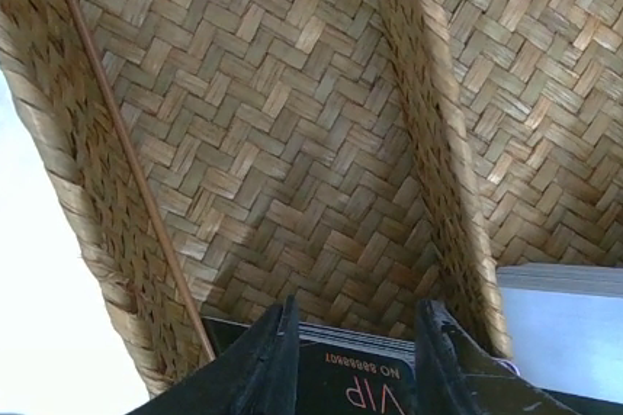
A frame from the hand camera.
Query: my fingertips and the woven tray at column 311, row 89, less than 20 centimetres apart? (Y/N)
Result: Y
